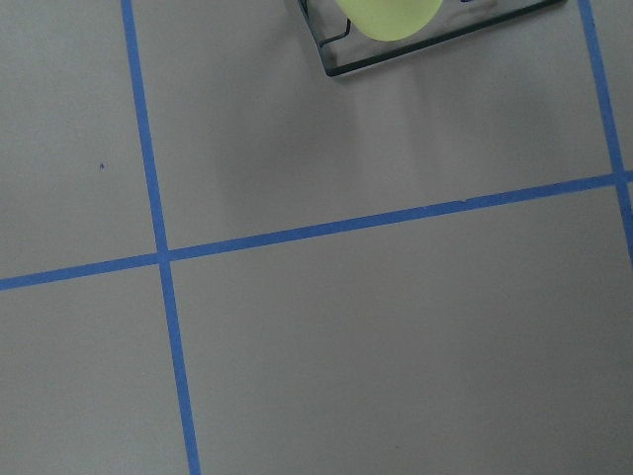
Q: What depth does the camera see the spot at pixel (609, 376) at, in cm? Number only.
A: 38.8
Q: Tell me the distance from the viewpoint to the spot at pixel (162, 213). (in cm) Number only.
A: 41.6
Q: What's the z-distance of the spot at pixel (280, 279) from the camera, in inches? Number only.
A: 16.0
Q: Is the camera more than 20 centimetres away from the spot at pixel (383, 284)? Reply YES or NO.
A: YES.
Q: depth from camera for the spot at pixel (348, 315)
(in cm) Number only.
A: 40.3
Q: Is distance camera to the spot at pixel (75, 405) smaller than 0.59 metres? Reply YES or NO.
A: YES.
